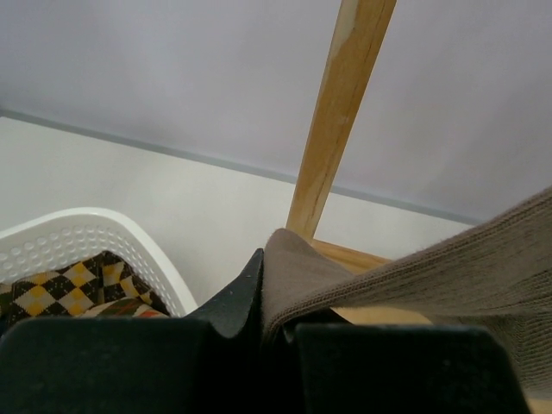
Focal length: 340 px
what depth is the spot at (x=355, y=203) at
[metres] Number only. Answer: 0.543
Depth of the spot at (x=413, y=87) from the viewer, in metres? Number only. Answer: 0.438
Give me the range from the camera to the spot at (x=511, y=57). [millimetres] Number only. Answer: 391
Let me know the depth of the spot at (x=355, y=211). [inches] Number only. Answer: 20.9
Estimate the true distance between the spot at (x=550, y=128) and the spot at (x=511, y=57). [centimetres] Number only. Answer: 12.2
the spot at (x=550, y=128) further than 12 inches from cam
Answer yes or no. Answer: Yes.
